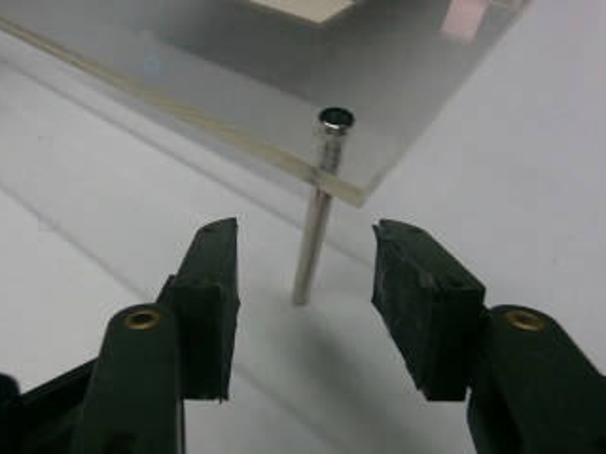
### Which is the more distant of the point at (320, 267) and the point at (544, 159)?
The point at (544, 159)

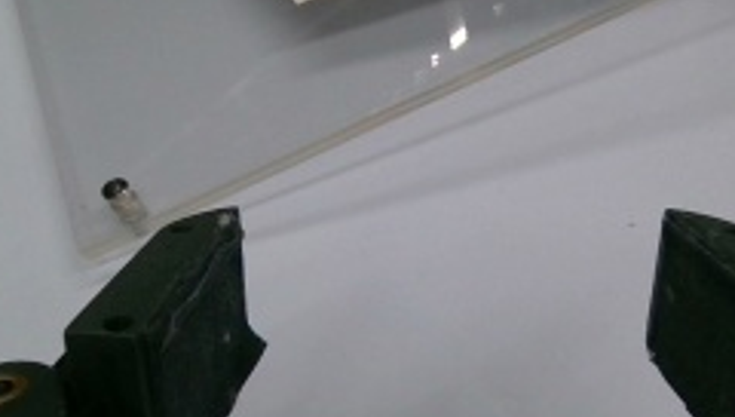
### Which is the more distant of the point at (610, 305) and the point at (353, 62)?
The point at (353, 62)

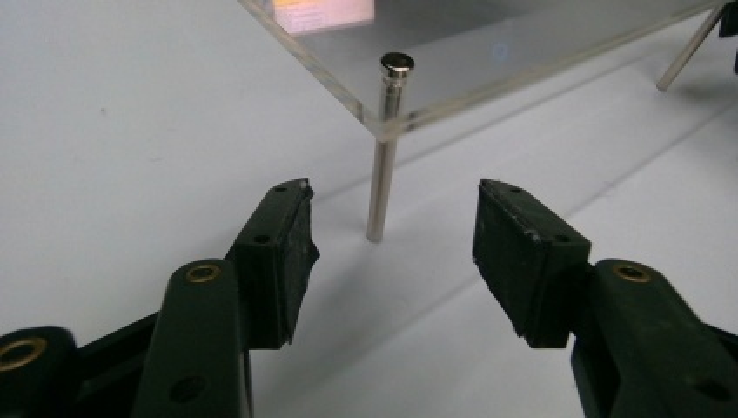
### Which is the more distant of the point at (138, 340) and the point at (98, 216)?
The point at (98, 216)

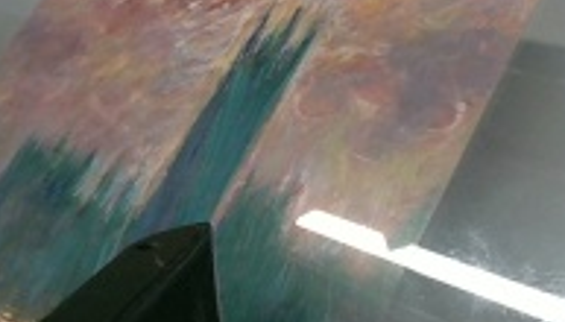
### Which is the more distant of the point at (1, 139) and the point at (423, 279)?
The point at (1, 139)

